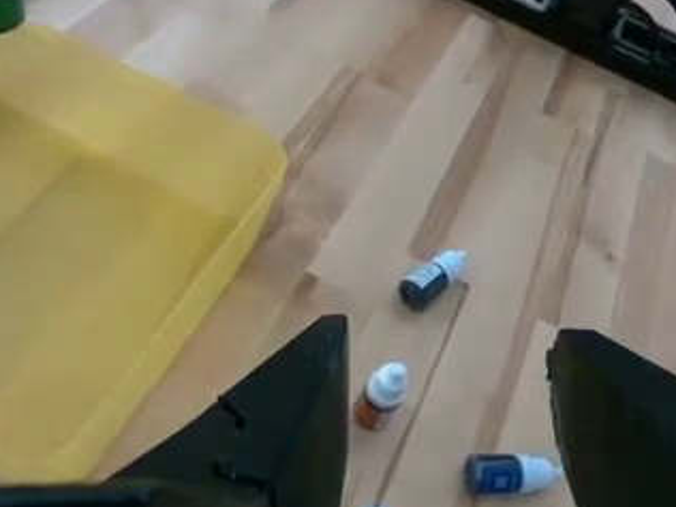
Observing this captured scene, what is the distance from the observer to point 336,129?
46.0 cm

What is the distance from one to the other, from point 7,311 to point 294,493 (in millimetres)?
316

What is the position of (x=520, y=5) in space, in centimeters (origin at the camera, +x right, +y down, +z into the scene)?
(15.5, -21.0, 56.8)

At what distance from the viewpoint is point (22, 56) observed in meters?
0.39

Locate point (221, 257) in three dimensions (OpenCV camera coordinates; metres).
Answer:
(-0.054, 0.002, 0.333)

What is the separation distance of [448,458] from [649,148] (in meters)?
0.32

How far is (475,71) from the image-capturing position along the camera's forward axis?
0.53 meters

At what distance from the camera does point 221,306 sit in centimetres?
36.7

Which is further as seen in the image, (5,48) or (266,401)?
(5,48)

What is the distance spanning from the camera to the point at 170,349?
334 mm

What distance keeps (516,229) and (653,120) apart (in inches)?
7.73

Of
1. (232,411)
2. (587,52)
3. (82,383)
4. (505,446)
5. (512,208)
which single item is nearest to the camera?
(232,411)

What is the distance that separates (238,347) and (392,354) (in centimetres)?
8.0

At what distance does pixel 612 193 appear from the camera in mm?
480

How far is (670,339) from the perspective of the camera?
414mm

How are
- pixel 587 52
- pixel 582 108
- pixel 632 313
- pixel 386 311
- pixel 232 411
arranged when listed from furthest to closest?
pixel 587 52
pixel 582 108
pixel 632 313
pixel 386 311
pixel 232 411

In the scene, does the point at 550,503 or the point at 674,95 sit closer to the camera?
the point at 550,503

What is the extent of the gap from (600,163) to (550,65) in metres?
0.11

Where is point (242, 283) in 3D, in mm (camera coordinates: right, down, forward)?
(-50, 16, 378)

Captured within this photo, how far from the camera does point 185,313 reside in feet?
1.07

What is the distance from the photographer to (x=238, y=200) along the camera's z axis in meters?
0.40

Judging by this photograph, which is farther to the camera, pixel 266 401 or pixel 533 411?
pixel 533 411

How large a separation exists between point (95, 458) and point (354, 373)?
0.13 metres
